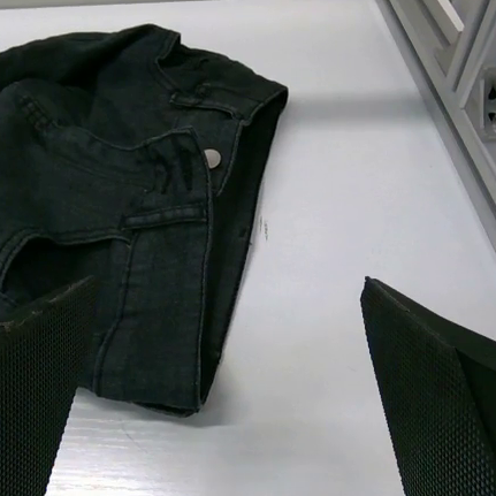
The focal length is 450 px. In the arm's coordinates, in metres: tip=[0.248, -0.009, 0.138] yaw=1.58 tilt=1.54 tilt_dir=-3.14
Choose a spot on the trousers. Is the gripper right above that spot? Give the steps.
Trousers: pixel (55, 161)
Going straight down, the gripper lands at: (244, 419)
Gap right in the picture ≈ -0.136 m
Gap up in the picture ≈ 0.172 m
Picture right, in the arm's axes = (cos(yaw), sin(yaw)) = (cos(1.58), sin(1.58)) = (-0.009, 1.000)
Picture up, in the arm's axes = (-sin(yaw), cos(yaw)) = (-1.000, -0.009)
Move = gap right × picture right + gap up × picture up = -0.136 × (-0.009, 1.000) + 0.172 × (-1.000, -0.009) = (-0.171, -0.138) m
New position = tip + move = (0.248, -0.009) + (-0.171, -0.138) = (0.077, -0.147) m
Length of the move = √((-0.171)² + (-0.138)²) = 0.220 m
Lined up (within 0.02 m)? 0.220 ≥ 0.02, so no
